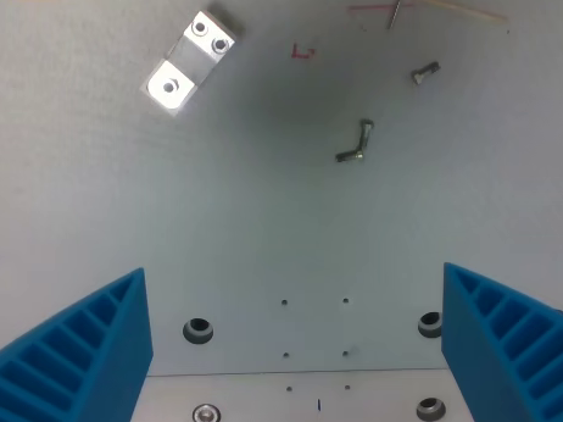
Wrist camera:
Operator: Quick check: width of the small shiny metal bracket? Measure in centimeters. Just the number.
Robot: 1.7
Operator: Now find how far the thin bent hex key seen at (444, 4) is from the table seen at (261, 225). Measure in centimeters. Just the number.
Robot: 11.7
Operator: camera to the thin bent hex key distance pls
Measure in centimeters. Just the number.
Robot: 28.4
